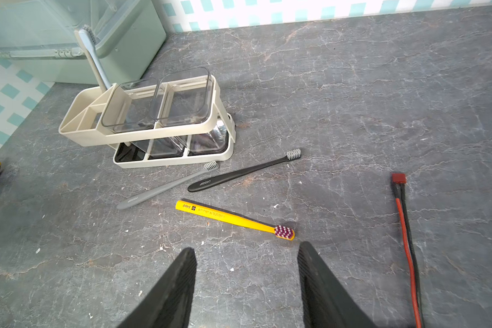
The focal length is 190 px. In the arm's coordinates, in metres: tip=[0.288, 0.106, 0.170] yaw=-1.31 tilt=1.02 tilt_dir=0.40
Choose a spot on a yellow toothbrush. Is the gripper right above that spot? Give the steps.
Yellow toothbrush: pixel (283, 232)
Where the gripper would land: (272, 270)
Gap right in the picture ≈ 0.019 m
Gap up in the picture ≈ 0.039 m
Picture right, in the arm's axes = (cos(yaw), sin(yaw)) = (cos(-1.31), sin(-1.31)) = (0.258, -0.966)
Picture up, in the arm's axes = (-sin(yaw), cos(yaw)) = (0.966, 0.258)
Move = gap right · picture right + gap up · picture up = 0.019 · (0.258, -0.966) + 0.039 · (0.966, 0.258) = (0.043, -0.008) m
New position = tip + move = (0.288, 0.106) + (0.043, -0.008) = (0.331, 0.098) m
Length of the move = √(0.043² + (-0.008)²) = 0.044 m
Lined up (within 0.02 m)? 0.044 ≥ 0.02, so no
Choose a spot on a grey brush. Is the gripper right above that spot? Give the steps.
Grey brush: pixel (211, 166)
Where the gripper would land: (272, 270)
Gap right in the picture ≈ -0.087 m
Gap up in the picture ≈ 0.137 m
Picture right, in the arm's axes = (cos(yaw), sin(yaw)) = (cos(-1.31), sin(-1.31)) = (0.258, -0.966)
Picture up, in the arm's axes = (-sin(yaw), cos(yaw)) = (0.966, 0.258)
Move = gap right · picture right + gap up · picture up = -0.087 · (0.258, -0.966) + 0.137 · (0.966, 0.258) = (0.110, 0.119) m
New position = tip + move = (0.288, 0.106) + (0.110, 0.119) = (0.398, 0.225) m
Length of the move = √(0.110² + 0.119²) = 0.162 m
Lined up (within 0.02 m)? 0.162 ≥ 0.02, so no
